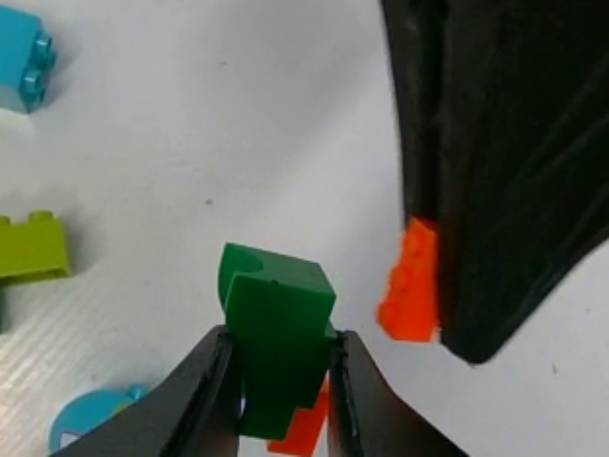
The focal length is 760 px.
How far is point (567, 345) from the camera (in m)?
0.362
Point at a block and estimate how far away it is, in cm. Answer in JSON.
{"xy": [2, 251], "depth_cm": 28.3}
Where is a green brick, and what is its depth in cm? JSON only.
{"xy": [275, 296], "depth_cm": 13.3}
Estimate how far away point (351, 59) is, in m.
0.358
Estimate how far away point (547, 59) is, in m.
0.124
